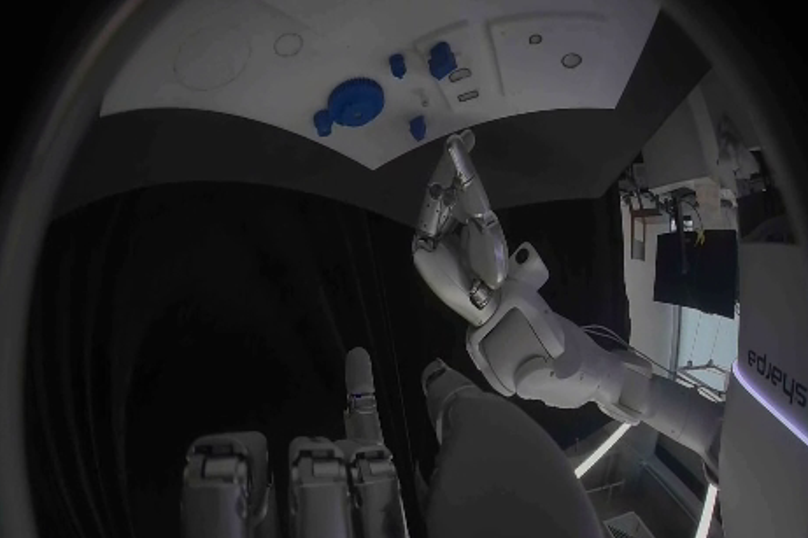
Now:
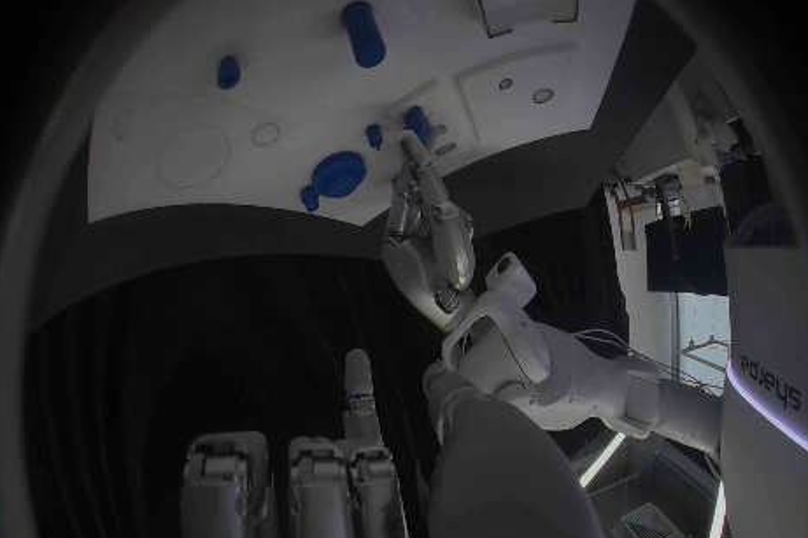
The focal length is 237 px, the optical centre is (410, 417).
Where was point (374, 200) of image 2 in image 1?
[388, 142]
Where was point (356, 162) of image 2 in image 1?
[375, 91]
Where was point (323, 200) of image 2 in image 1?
[336, 127]
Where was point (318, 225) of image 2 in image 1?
[329, 159]
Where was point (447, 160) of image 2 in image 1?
[470, 110]
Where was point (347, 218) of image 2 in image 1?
[359, 157]
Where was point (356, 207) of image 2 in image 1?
[369, 143]
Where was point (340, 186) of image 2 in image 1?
[356, 114]
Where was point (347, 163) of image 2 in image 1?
[366, 91]
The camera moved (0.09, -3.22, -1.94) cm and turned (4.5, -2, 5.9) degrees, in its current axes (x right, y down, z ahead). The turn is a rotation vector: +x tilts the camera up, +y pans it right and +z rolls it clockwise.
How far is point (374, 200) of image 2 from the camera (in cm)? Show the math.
In image 1: (388, 142)
Lens distortion: too large to triangulate
Depth by eye ≈ 30.0 cm
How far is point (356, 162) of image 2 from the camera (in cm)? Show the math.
In image 1: (375, 91)
Lens distortion: too large to triangulate
Depth by eye ≈ 19.1 cm
